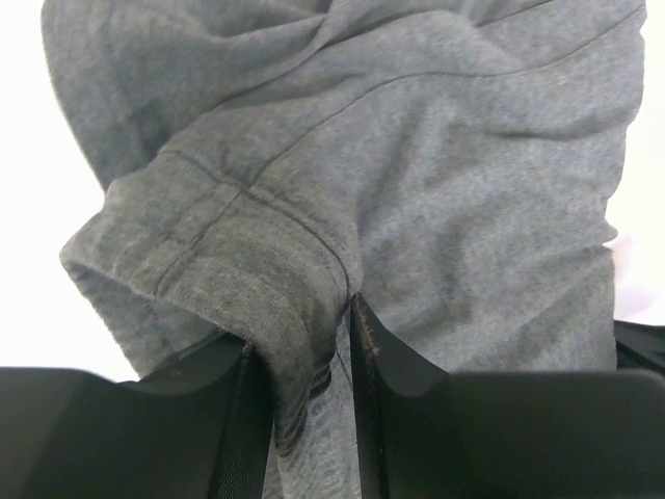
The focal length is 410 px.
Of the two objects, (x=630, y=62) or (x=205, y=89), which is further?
(x=630, y=62)

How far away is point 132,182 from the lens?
11.9 centimetres

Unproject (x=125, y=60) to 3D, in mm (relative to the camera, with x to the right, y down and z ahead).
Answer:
(-63, -58, 122)

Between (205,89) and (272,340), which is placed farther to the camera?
(205,89)

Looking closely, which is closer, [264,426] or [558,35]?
[264,426]

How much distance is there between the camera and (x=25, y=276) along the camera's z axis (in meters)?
0.158

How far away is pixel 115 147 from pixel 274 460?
111 mm

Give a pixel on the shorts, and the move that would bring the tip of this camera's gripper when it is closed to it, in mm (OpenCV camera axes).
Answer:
(416,187), offset (38, -42, 8)

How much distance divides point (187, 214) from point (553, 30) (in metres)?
0.162

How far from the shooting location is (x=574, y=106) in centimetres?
17.3

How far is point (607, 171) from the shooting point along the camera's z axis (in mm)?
191

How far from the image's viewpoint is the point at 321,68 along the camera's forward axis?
14.0 centimetres

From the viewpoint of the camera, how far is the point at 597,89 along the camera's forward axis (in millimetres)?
175

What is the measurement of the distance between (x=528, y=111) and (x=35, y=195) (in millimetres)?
195

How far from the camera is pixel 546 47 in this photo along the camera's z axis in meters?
0.166

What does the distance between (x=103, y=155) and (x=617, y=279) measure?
327 mm

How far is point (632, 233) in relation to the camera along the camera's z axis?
0.924ft

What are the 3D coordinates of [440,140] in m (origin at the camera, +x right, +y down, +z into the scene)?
(0.042, -0.044, 0.159)
